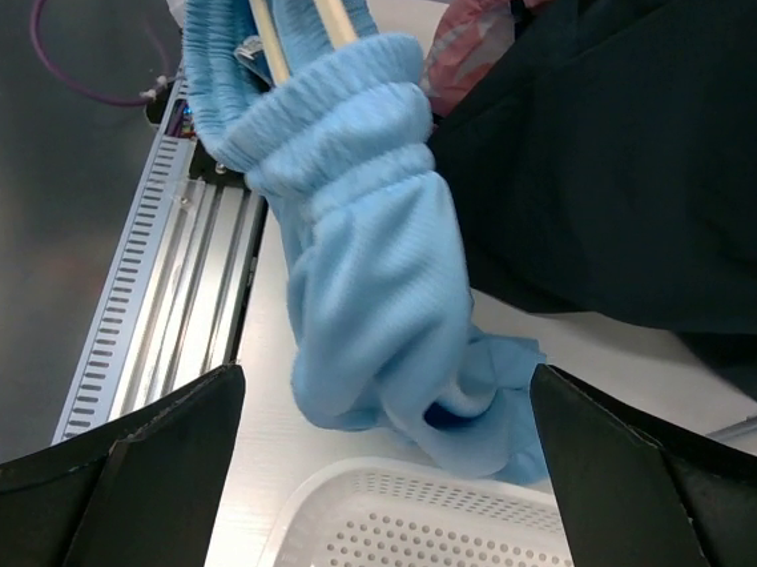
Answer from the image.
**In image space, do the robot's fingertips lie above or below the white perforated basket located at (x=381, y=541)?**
The robot's fingertips appear above the white perforated basket located at (x=381, y=541) in the picture.

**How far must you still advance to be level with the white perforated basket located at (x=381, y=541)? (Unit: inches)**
That'd be 2.2 inches.

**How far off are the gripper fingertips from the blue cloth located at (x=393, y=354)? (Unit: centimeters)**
Close to 1.5 centimeters.

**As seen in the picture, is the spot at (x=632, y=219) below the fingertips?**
No.

